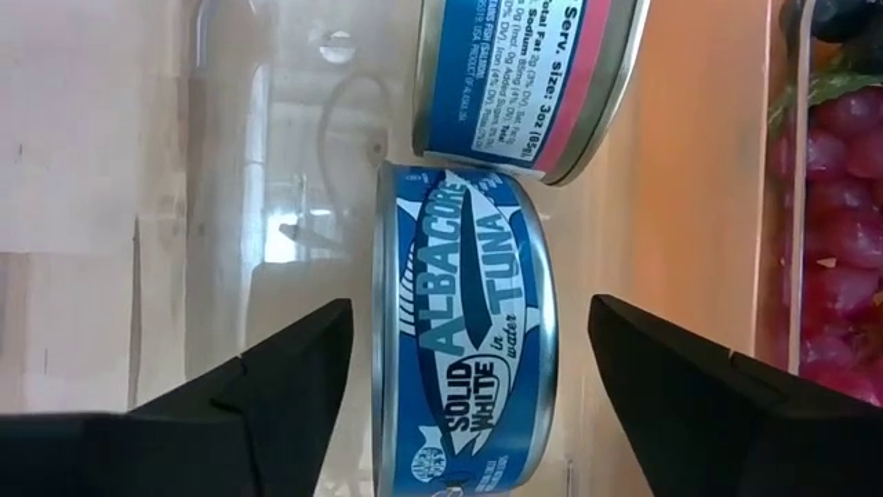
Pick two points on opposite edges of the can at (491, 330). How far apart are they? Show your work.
True span ≈ 3.5 cm
Opposite edges: (374, 330), (556, 330)
Apparent span = 556 - 374 = 182 px
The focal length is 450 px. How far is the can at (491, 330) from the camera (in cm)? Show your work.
Distance = focal length × true span / apparent span = 450 × 3.5 / 182 = 8.7 cm
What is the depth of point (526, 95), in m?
0.10
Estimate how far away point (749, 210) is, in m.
0.12
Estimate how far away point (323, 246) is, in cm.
16.6
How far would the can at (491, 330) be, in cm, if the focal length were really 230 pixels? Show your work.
Distance = focal length × true span / apparent span = 230 × 3.5 / 182 = 4.4 cm
